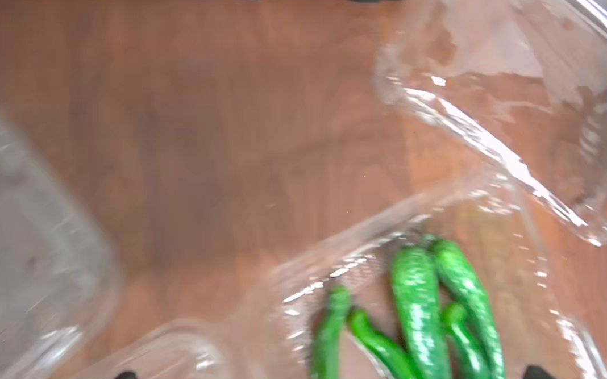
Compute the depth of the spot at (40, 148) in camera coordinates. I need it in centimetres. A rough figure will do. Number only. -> 19
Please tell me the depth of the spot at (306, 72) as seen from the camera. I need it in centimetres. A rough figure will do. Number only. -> 21
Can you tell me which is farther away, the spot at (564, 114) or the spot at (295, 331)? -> spot at (564, 114)
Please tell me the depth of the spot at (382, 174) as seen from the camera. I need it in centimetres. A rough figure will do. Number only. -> 21
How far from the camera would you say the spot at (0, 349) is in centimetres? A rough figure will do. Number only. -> 17
